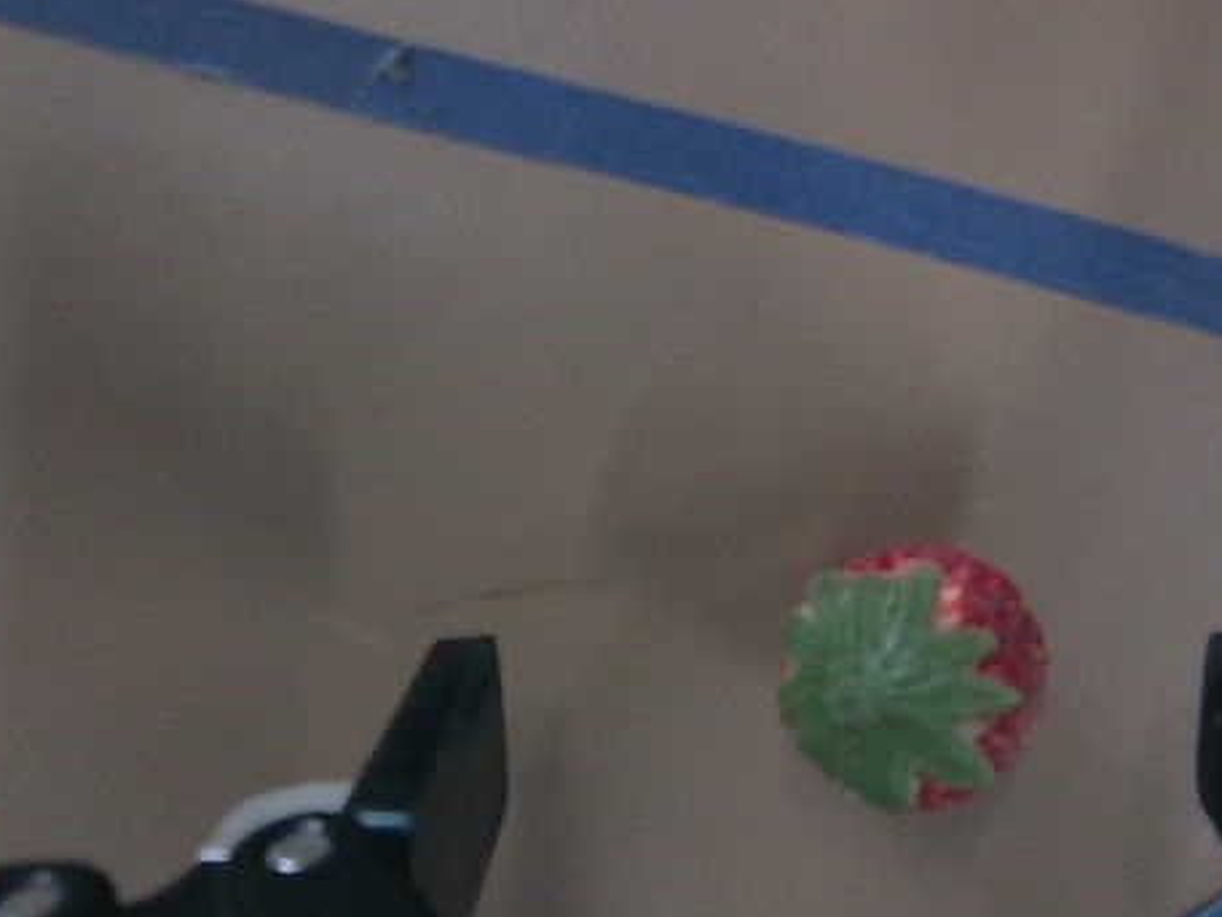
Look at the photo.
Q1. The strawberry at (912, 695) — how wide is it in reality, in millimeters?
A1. About 30 millimeters

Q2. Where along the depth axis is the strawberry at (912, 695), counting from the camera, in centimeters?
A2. About 14.2 centimeters

